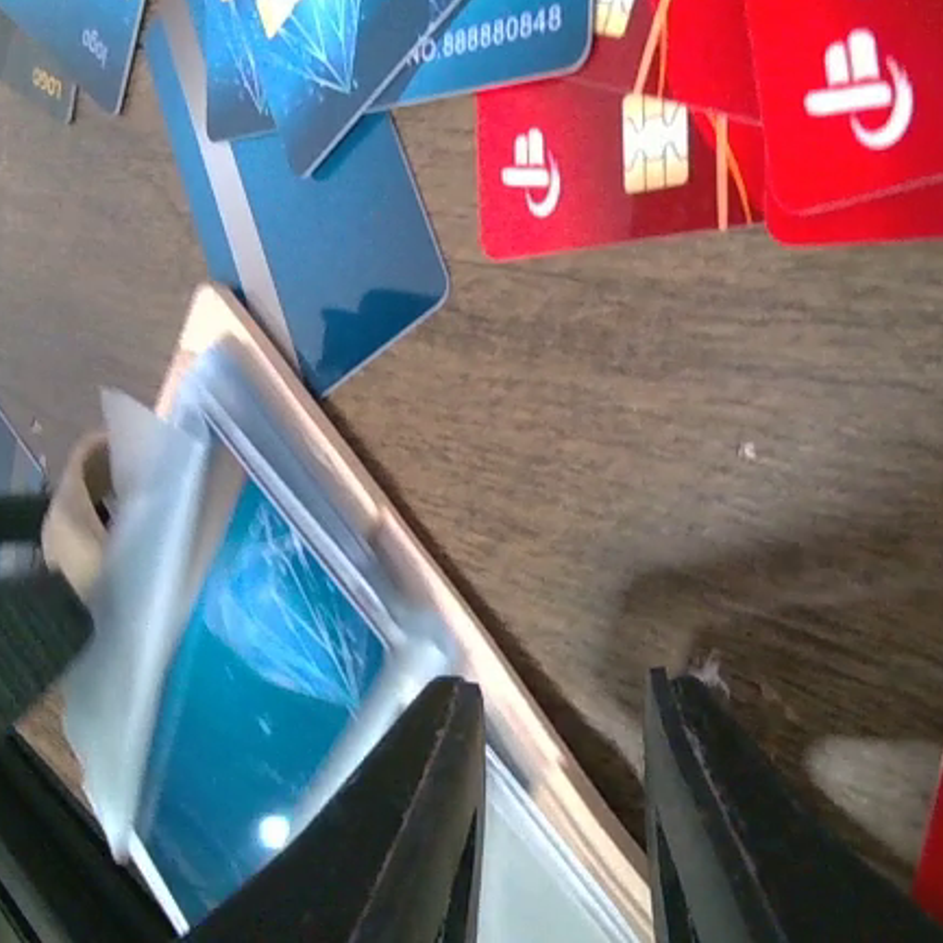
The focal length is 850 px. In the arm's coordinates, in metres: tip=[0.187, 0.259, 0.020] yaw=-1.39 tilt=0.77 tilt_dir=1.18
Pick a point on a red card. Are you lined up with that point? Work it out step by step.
Red card: at (935, 38)
Where the gripper would land if lowered vertically: (618, 700)
Gap right in the image ~ 0.036 m
Gap up in the image ~ 0.069 m
Image right, in the arm's axes = (cos(yaw), sin(yaw)) = (cos(-1.39), sin(-1.39)) = (0.180, -0.984)
Image up, in the arm's axes = (-sin(yaw), cos(yaw)) = (0.984, 0.180)
Move = gap right * image right + gap up * image up = 0.036 * (0.180, -0.984) + 0.069 * (0.984, 0.180) = (0.074, -0.023) m
New position = tip + move = (0.187, 0.259) + (0.074, -0.023) = (0.261, 0.236) m
Length of the move = sqrt(0.074**2 + (-0.023)**2) = 0.077 m
Lined up (within 0.02 m)? 0.077 >= 0.02, so no
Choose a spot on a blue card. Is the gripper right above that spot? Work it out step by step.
Blue card: at (79, 5)
Where the gripper would land if lowered vertically: (618, 700)
Gap right in the image ~ -0.136 m
Gap up in the image ~ 0.118 m
Image right, in the arm's axes = (cos(yaw), sin(yaw)) = (cos(-1.39), sin(-1.39)) = (0.180, -0.984)
Image up, in the arm's axes = (-sin(yaw), cos(yaw)) = (0.984, 0.180)
Move = gap right * image right + gap up * image up = -0.136 * (0.180, -0.984) + 0.118 * (0.984, 0.180) = (0.092, 0.155) m
New position = tip + move = (0.187, 0.259) + (0.092, 0.155) = (0.279, 0.414) m
Length of the move = sqrt(0.092**2 + 0.155**2) = 0.180 m
Lined up (within 0.02 m)? 0.180 >= 0.02, so no
